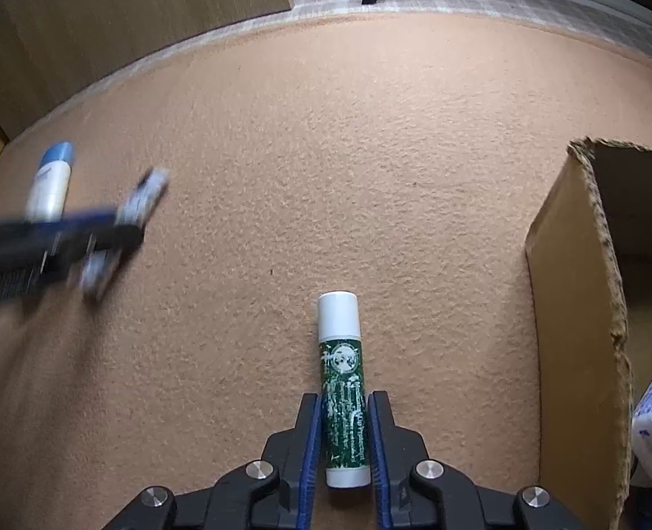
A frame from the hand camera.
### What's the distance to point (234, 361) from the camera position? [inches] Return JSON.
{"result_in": 7.8}

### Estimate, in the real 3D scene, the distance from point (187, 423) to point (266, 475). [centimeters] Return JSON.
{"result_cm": 14.4}

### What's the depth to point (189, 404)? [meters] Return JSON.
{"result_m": 0.191}

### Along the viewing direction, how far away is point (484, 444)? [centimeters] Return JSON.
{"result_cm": 14.6}

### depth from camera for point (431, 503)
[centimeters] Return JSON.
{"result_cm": 6.2}

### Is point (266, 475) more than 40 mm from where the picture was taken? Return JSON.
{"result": true}

